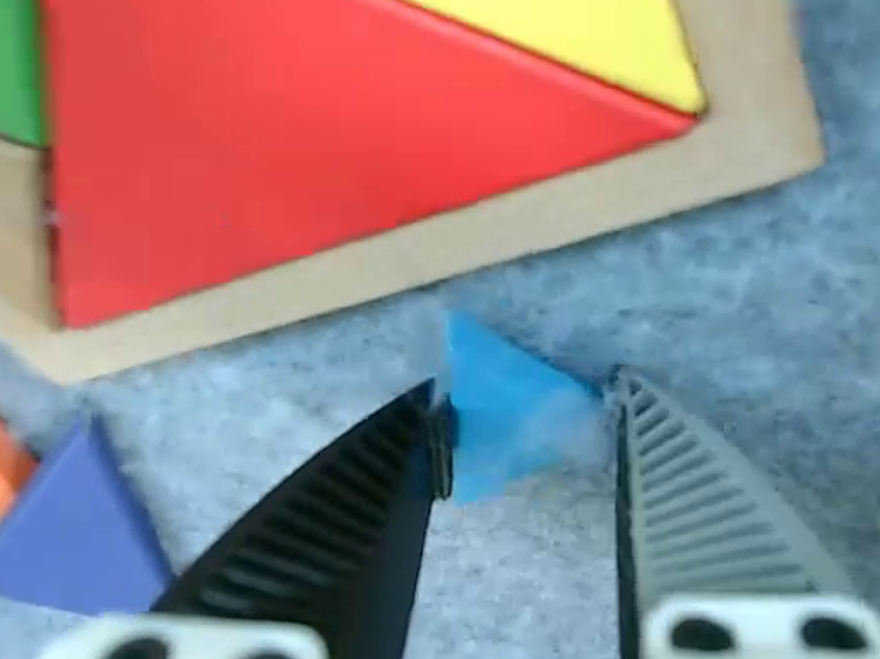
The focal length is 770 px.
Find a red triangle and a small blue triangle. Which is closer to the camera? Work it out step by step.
Red triangle: pixel (259, 112), depth ≈ 9.0 cm
Small blue triangle: pixel (523, 411), depth ≈ 11.9 cm
Compare the depths: 9.0 < 11.9
Answer: red triangle
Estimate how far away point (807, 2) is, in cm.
8.3
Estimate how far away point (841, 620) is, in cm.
7.5
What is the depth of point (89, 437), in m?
0.143
